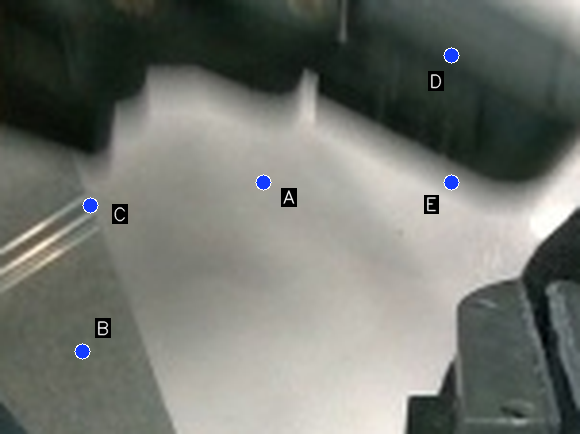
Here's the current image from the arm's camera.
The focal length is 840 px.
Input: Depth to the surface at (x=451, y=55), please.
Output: 5 inches
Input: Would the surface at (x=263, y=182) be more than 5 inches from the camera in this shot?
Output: yes
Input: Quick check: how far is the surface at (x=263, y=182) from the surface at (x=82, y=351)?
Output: 2 inches
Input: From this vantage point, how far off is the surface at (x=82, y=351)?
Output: 7 inches
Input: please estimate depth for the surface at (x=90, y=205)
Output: 9 inches
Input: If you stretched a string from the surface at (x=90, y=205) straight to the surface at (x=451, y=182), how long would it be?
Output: 4 inches
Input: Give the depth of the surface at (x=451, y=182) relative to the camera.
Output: 7 inches
